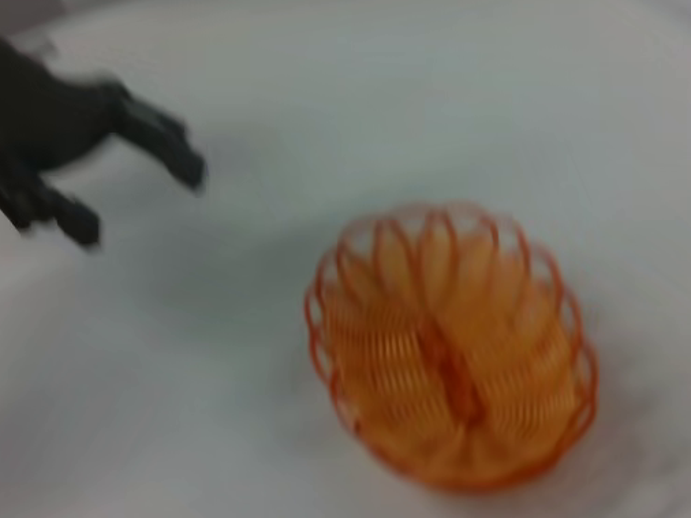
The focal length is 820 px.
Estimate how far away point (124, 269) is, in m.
0.565
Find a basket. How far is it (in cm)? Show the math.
Pixel: (454, 360)
Endpoints: (329, 389), (577, 304)
Span in pixels = √((577 − 329)² + (389 − 304)²) = 262 px
Actual span ≈ 14.6 cm
Depth = focal length × actual span / span in pixels = 820 × 14.6 / 262 = 45.7 cm
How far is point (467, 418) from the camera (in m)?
0.418
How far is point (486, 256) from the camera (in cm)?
46.8
